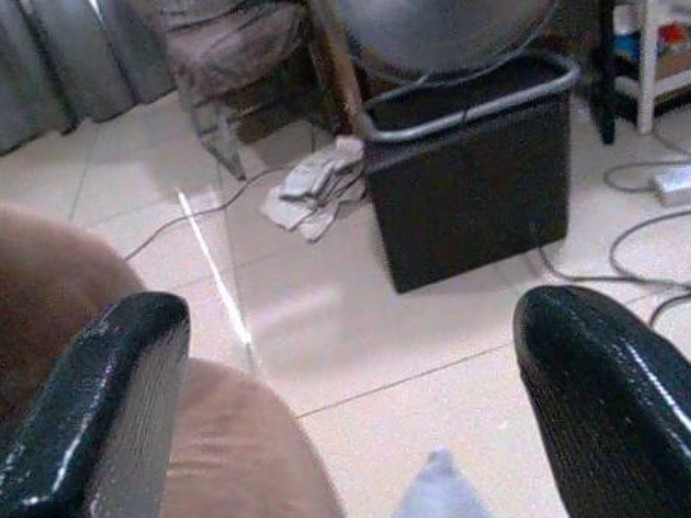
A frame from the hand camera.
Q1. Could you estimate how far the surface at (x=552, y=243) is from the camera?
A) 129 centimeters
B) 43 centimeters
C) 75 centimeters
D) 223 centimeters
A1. A

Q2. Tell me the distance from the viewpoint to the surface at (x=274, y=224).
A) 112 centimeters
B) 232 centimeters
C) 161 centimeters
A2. C

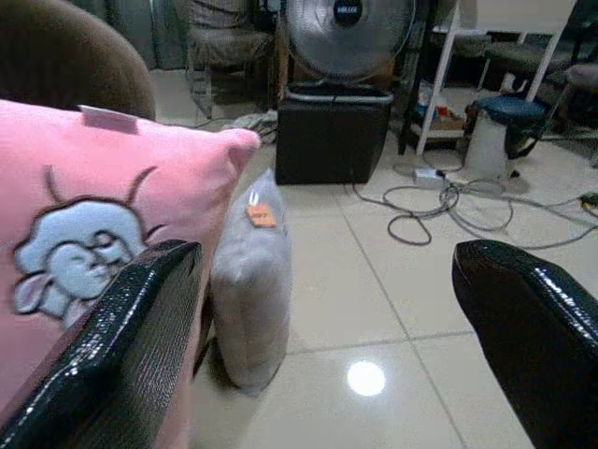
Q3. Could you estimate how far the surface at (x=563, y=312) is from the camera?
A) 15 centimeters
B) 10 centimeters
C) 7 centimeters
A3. C

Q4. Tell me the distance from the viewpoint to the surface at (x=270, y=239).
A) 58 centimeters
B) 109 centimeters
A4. A

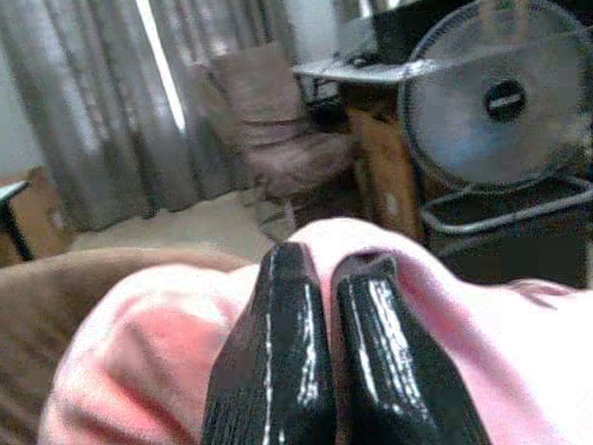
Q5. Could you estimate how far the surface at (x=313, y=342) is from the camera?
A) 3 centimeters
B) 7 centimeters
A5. B

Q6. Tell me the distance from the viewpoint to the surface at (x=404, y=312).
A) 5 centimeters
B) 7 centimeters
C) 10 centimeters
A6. B

